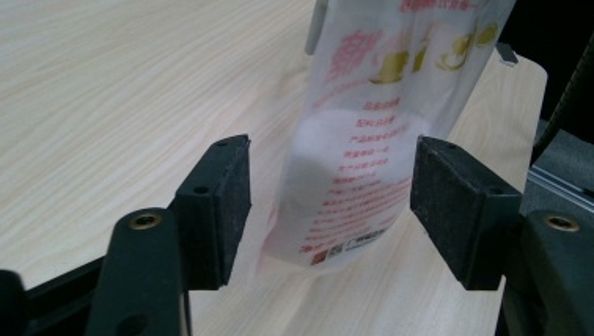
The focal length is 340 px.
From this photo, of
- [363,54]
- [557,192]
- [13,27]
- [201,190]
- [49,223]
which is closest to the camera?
[201,190]

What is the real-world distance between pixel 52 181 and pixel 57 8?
0.25m

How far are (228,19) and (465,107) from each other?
297 millimetres

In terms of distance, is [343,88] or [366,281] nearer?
[343,88]

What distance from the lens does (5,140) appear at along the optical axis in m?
0.27

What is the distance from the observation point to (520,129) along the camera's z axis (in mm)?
359

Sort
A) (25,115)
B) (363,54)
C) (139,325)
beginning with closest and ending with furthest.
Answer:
(139,325) < (363,54) < (25,115)

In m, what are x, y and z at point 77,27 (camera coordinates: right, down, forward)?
(-0.233, -0.150, 0.367)

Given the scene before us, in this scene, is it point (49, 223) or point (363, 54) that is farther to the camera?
point (49, 223)

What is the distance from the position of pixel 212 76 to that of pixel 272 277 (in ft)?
0.71

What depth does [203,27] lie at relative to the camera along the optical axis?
1.309 ft

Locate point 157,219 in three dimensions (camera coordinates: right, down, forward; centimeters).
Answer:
(-3.0, 1.1, 7.4)

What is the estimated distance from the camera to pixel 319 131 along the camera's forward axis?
0.436 feet

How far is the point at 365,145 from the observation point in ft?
0.46

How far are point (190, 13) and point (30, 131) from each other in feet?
0.74

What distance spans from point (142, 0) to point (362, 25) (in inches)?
15.87

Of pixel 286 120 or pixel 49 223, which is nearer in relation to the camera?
pixel 49 223

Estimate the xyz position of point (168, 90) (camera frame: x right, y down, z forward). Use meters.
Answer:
(-0.121, -0.074, 0.326)

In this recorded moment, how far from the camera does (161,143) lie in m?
0.28

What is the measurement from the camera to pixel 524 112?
38.1 centimetres

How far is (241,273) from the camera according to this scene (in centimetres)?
22.7

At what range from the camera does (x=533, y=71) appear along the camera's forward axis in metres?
0.44

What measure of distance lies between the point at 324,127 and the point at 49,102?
0.918 ft
